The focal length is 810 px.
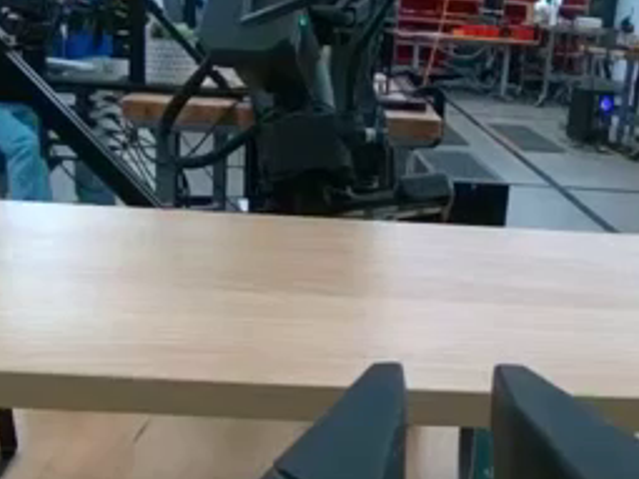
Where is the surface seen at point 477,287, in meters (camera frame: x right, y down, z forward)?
(0.064, 0.019, 0.327)

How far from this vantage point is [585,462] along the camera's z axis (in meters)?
0.075

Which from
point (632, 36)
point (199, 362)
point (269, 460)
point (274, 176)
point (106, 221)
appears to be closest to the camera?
point (199, 362)

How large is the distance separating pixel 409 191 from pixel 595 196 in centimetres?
461.2

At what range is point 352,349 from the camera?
0.263 metres

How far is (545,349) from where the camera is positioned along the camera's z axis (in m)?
0.269

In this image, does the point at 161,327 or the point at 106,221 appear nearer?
the point at 161,327

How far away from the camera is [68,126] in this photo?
0.729m

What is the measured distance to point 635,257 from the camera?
378mm

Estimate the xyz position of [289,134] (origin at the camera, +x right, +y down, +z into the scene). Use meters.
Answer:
(-0.018, -0.064, 0.511)

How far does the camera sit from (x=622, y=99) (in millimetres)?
5670

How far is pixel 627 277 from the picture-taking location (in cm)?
34.7

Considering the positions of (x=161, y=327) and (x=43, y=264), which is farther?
(x=43, y=264)

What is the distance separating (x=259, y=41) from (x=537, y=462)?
1.386 ft

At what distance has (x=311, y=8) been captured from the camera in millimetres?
514

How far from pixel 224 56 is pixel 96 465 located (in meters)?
0.239

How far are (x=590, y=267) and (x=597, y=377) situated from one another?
12.3cm

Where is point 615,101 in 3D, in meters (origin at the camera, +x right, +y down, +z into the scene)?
(2.088, -0.970, 5.704)

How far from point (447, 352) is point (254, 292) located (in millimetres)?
82

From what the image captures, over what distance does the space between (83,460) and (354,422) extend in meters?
0.398

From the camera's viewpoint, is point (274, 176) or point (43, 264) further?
point (274, 176)

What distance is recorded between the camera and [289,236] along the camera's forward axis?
1.255 ft

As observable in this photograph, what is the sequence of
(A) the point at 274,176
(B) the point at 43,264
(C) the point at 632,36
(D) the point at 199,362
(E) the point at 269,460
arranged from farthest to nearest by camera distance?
1. (C) the point at 632,36
2. (A) the point at 274,176
3. (E) the point at 269,460
4. (B) the point at 43,264
5. (D) the point at 199,362
